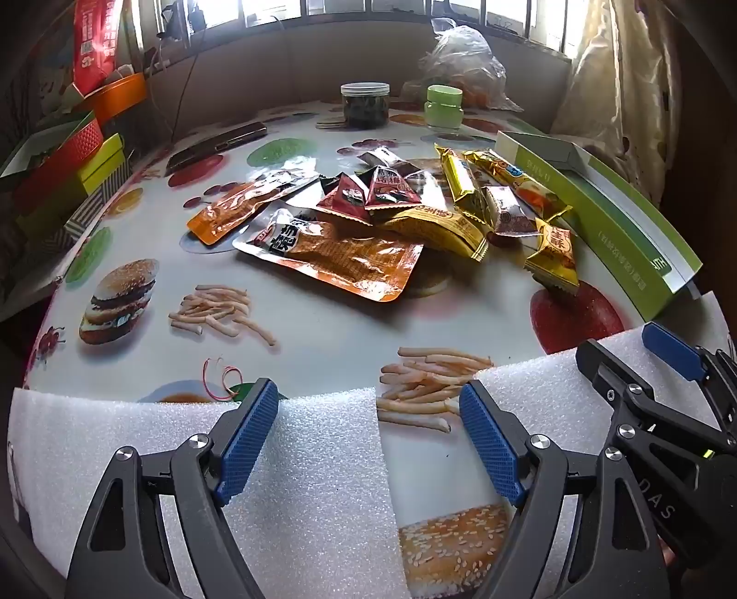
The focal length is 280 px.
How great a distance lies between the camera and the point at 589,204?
166 millimetres

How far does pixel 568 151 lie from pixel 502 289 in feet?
1.005

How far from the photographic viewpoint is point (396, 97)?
48.1 cm

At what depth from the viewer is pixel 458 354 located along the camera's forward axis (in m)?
0.133

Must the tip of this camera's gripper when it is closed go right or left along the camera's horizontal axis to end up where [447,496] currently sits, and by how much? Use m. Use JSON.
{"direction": "right", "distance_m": 0.033}

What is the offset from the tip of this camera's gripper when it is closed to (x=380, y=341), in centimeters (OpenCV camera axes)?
(0.7, -1.9, 0.9)

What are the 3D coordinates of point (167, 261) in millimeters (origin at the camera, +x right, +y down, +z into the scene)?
(-158, -39, 183)

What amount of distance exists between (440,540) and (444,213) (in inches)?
6.95

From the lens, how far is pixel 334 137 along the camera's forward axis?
0.312 m

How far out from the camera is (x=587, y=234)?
0.179 metres

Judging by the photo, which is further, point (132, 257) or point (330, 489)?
point (132, 257)

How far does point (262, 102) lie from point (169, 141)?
0.230 metres

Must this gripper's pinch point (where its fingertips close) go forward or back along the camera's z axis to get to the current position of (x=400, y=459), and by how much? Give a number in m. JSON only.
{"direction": "back", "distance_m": 0.025}

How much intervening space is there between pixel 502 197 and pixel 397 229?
9.1cm

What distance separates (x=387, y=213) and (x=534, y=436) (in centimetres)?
15.3

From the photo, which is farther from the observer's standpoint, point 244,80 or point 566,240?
point 244,80

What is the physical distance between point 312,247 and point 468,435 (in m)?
0.136

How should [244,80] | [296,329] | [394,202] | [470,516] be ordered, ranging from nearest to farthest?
[470,516], [296,329], [394,202], [244,80]

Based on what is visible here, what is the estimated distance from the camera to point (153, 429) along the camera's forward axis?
10.4 cm

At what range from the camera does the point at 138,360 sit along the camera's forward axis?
132 millimetres

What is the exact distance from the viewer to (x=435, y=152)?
0.277 metres

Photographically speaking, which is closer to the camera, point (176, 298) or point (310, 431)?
point (310, 431)

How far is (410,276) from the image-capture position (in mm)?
164

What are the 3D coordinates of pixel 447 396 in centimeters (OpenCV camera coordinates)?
(3.7, 4.0, 12.1)

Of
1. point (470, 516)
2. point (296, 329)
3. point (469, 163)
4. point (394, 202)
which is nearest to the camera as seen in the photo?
point (470, 516)

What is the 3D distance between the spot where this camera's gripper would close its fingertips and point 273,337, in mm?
54

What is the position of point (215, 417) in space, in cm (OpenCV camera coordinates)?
(-7.0, 5.0, 11.2)
